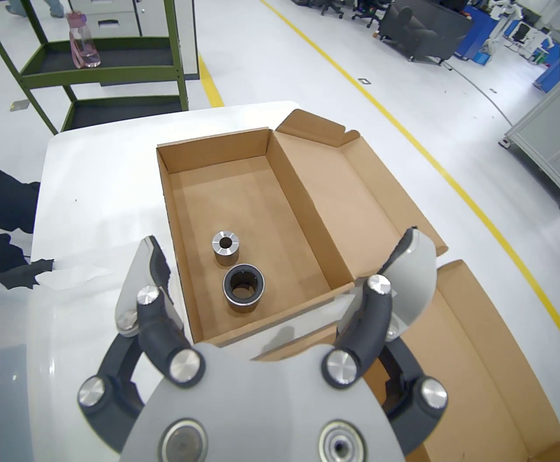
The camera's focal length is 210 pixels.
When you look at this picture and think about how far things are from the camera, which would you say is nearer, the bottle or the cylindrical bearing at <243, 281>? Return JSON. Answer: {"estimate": "cylindrical bearing"}
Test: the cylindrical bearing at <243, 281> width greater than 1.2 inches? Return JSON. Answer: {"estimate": true}
